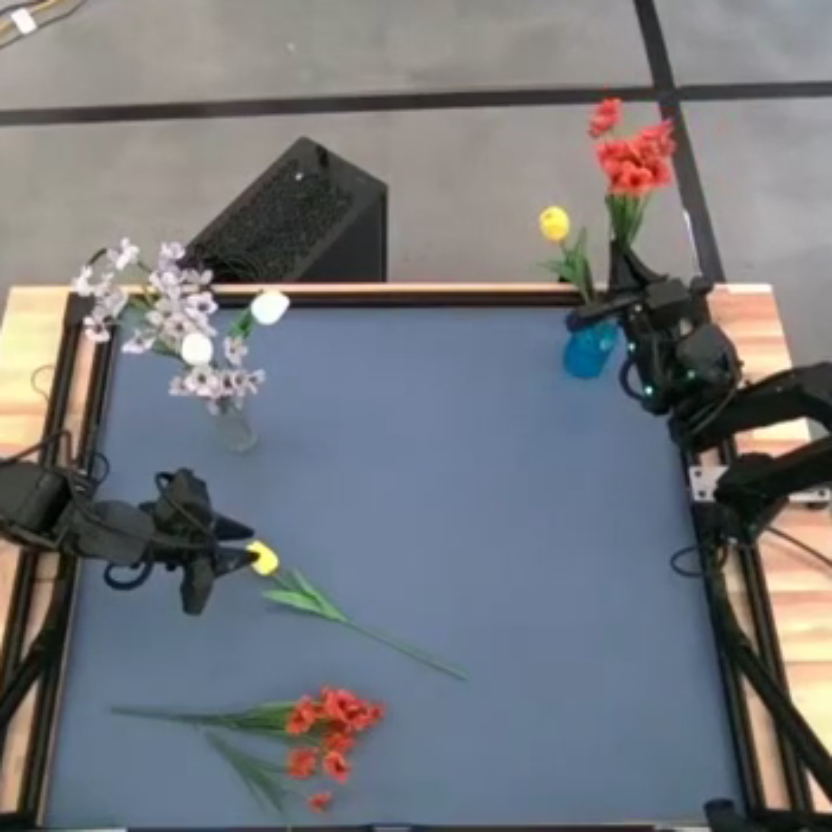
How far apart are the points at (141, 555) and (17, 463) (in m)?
0.161
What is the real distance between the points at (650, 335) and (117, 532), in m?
0.639
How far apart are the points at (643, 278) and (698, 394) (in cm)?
16.2
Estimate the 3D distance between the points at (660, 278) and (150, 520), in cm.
66.4
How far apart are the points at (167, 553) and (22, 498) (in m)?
0.161
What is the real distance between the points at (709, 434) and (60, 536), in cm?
72.7
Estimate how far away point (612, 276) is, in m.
0.957
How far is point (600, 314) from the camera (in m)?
0.907
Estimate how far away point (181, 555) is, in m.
0.848
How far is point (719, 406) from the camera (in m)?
0.855
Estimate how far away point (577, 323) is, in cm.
91.3
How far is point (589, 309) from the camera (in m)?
0.906
